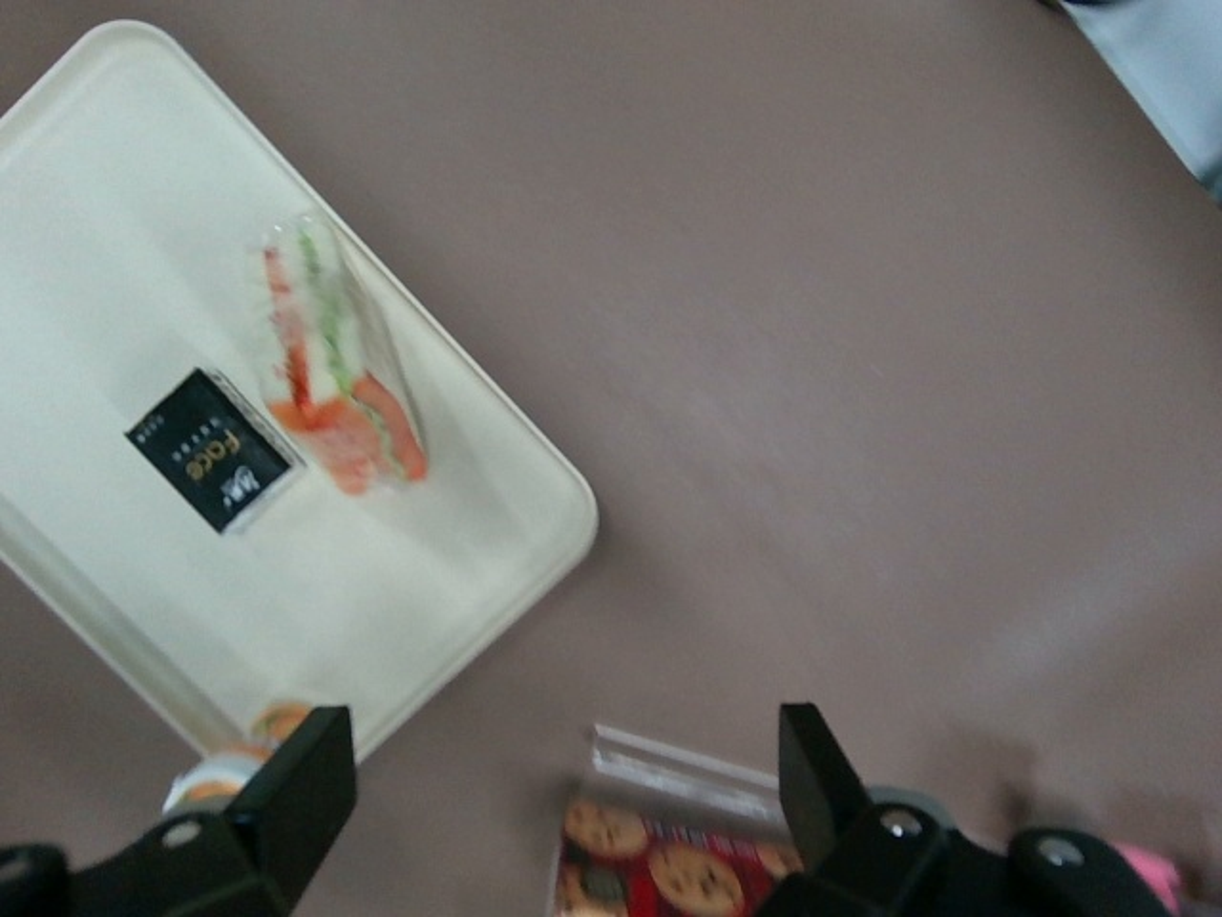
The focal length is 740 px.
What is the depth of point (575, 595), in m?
0.421
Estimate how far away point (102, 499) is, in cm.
41.1
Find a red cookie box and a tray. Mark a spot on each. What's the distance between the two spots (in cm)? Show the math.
Red cookie box: pixel (669, 860), depth ≈ 37.0 cm
Tray: pixel (115, 209), depth ≈ 39.9 cm
Offset in the image plane ≈ 45.4 cm
Depth offset = 39.9 − 37.0 = 2.9 cm
Distance = √(offset in the image plane² + depth offset²) = √(45.4² + 2.9²) = 45.5 cm
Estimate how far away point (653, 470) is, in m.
0.416
